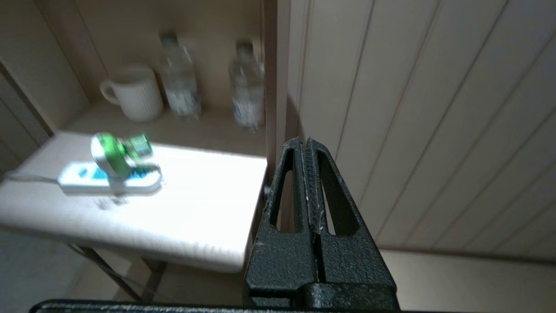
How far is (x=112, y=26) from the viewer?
0.578m

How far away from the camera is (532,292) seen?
1005 millimetres

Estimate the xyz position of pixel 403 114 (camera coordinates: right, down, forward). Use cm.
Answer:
(28.2, -9.8, 63.7)

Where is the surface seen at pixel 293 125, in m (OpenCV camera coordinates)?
(0.036, -0.080, 0.700)

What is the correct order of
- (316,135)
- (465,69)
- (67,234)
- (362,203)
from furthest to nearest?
1. (362,203)
2. (316,135)
3. (465,69)
4. (67,234)

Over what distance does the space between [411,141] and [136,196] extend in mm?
610

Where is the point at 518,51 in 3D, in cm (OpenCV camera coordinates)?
(43.7, -19.5, 50.8)

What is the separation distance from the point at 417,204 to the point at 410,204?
0.067 feet

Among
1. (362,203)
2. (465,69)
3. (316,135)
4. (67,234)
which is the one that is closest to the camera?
(67,234)

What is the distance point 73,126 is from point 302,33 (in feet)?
1.751

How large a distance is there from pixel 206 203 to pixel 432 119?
20.51 inches

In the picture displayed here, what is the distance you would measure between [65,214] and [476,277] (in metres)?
1.289

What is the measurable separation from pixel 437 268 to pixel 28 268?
5.217 feet

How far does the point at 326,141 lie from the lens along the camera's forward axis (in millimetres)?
719

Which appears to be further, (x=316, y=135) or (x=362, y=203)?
(x=362, y=203)

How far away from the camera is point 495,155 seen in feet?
2.177

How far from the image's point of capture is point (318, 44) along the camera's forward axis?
550mm

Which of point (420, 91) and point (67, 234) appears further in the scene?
point (420, 91)

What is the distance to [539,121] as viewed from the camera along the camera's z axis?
0.592 metres

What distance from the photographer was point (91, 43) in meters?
0.608

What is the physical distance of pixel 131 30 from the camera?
0.578 m

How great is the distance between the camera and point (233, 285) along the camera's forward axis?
1.073 meters
